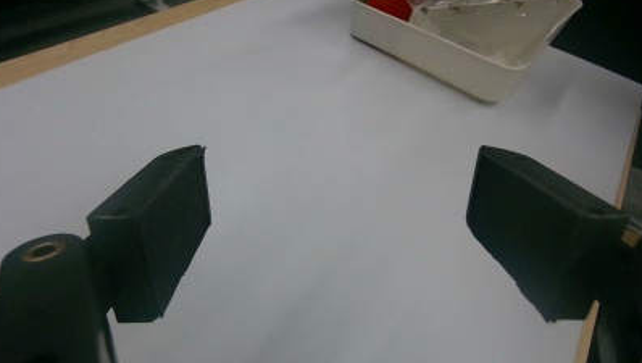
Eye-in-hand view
The depth of the tray at (460,58) is 38.0 cm.
Looking at the surface at (134,95) and the surface at (466,294), the one further back is the surface at (134,95).
The surface at (379,79) appears at a camera distance of 40.7 cm.
Between the surface at (112,225) and the surface at (499,28), the one closer to the camera is the surface at (112,225).
The range from the camera to the surface at (265,213) is 26.9 cm.
The range from the camera to the surface at (257,275) is 23.6 cm.
